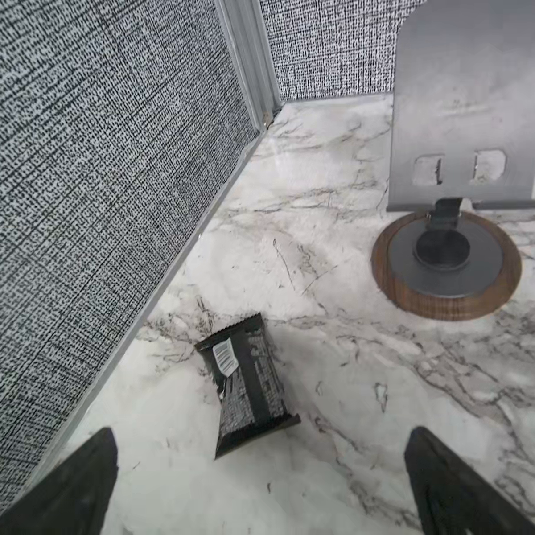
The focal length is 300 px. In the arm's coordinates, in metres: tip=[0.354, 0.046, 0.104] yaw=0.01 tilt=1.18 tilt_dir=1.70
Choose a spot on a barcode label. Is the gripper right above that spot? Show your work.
Barcode label: at (224, 350)
Spot straight below the gripper: (307, 488)
Error right in the picture ~ -0.045 m
Error up in the picture ~ 0.075 m
Picture right, in the arm's axes = (cos(yaw), sin(yaw)) = (cos(0.01), sin(0.01)) = (1.000, 0.010)
Picture up, in the arm's axes = (-sin(yaw), cos(yaw)) = (-0.010, 1.000)
Move = error right * picture right + error up * picture up = -0.045 * (1.000, 0.010) + 0.075 * (-0.010, 1.000) = (-0.046, 0.075) m
Goal = tip + move = (0.354, 0.046) + (-0.046, 0.075) = (0.308, 0.121) m
Distance to move = sqrt((-0.046)**2 + 0.075**2) = 0.088 m
Lined up (within 0.02 m)? 0.088 >= 0.02, so no
